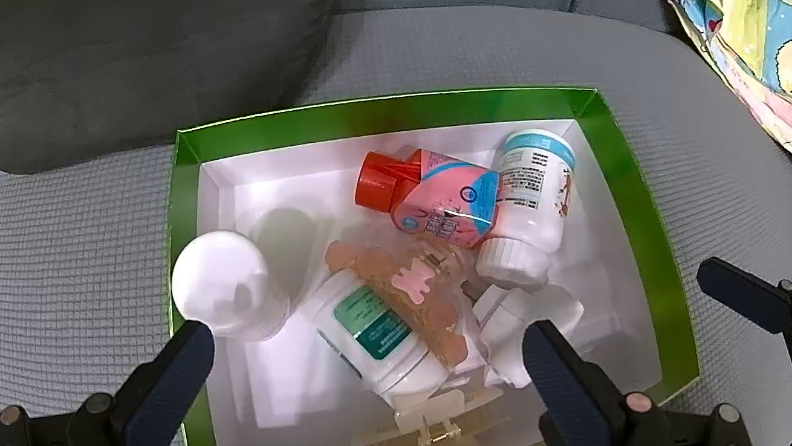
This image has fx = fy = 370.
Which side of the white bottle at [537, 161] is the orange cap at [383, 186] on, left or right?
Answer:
Left
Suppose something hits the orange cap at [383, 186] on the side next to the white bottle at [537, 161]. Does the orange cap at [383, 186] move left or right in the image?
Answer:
Left
